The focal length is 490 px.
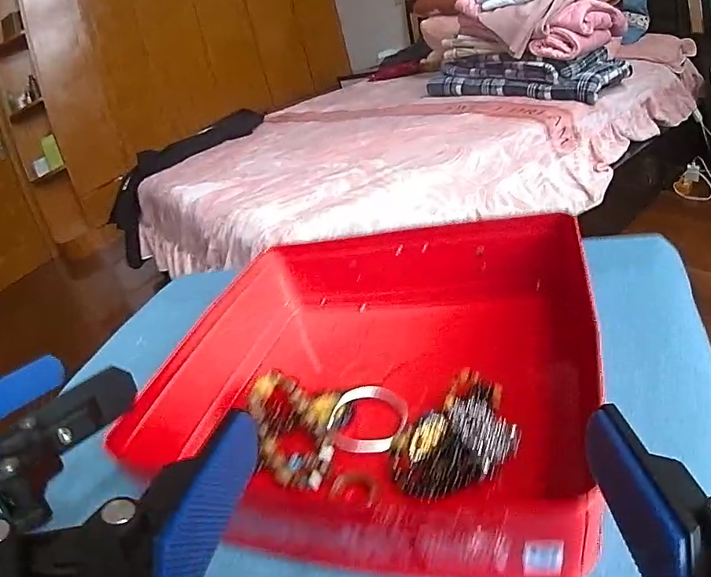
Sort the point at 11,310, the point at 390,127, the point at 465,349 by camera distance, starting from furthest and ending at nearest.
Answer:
the point at 11,310 → the point at 390,127 → the point at 465,349

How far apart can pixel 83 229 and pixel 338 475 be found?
11.007ft

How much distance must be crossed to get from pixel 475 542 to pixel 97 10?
342.8cm

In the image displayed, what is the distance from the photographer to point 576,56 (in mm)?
1078

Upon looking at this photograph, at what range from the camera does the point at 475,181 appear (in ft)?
3.021

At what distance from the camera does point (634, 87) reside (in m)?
1.263

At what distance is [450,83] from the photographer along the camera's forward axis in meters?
1.416

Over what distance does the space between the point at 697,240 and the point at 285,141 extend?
1310mm

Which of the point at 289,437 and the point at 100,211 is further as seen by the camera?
the point at 100,211

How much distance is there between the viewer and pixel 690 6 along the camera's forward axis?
1451 mm

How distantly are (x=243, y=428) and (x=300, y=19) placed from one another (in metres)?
3.854

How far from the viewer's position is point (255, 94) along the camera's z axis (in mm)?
3297

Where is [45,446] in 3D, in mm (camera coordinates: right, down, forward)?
(-99, 49, 124)

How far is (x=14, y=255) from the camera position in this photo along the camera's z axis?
291.9 cm

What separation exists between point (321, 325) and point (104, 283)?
2513mm

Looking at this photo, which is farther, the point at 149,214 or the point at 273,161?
the point at 149,214

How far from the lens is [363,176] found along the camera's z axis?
91.0 centimetres

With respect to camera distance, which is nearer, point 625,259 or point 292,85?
point 625,259

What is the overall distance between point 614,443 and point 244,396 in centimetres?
29.8

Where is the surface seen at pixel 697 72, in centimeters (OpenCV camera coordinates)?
(138.7, -91.0, 148.8)

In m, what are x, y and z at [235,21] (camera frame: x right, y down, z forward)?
(-0.918, -1.891, 3.026)

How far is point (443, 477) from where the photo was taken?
9.01 inches

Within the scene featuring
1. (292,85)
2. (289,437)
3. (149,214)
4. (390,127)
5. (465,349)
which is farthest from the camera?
(292,85)
